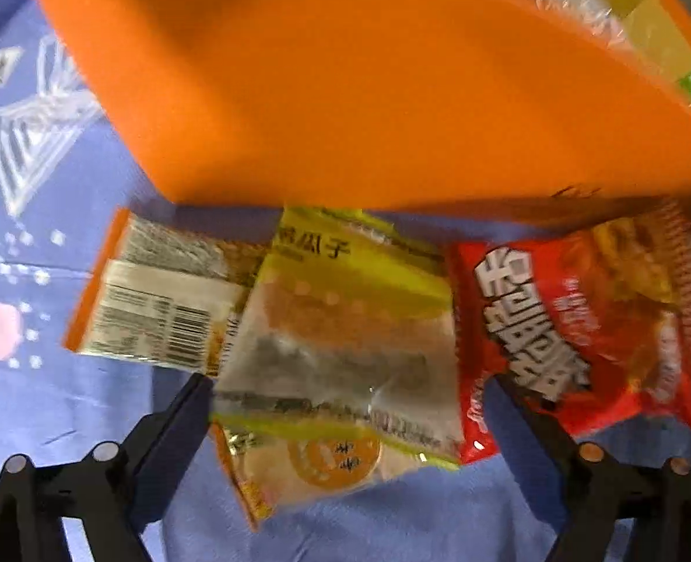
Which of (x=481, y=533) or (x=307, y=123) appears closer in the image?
(x=307, y=123)

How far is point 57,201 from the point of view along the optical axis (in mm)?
129

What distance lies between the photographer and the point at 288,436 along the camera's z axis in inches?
3.65

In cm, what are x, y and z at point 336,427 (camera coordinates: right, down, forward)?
(-0.3, 4.1, 9.4)

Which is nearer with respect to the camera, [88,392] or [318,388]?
[318,388]

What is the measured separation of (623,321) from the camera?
0.286 ft

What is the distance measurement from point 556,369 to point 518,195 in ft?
0.222

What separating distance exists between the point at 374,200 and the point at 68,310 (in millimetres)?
142

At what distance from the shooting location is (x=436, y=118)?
0.081m

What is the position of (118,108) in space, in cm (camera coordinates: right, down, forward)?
(-5.7, -4.3, 6.9)

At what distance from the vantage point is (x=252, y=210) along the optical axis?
0.145 m

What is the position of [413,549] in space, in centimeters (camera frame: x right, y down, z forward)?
(3.2, 12.6, 13.2)

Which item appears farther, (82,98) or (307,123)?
(82,98)

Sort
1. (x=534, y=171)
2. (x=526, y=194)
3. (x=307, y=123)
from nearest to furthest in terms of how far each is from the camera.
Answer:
(x=307, y=123) < (x=534, y=171) < (x=526, y=194)

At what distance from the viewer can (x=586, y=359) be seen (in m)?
0.096

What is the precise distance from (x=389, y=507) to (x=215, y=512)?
7.6cm

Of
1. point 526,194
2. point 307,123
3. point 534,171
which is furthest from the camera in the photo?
point 526,194

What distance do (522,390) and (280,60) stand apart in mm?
119

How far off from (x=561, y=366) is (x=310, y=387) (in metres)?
0.082

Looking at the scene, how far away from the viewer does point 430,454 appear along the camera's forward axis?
93 mm

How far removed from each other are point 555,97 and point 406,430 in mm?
96

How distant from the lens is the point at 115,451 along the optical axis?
64 millimetres

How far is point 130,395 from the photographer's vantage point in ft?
0.405
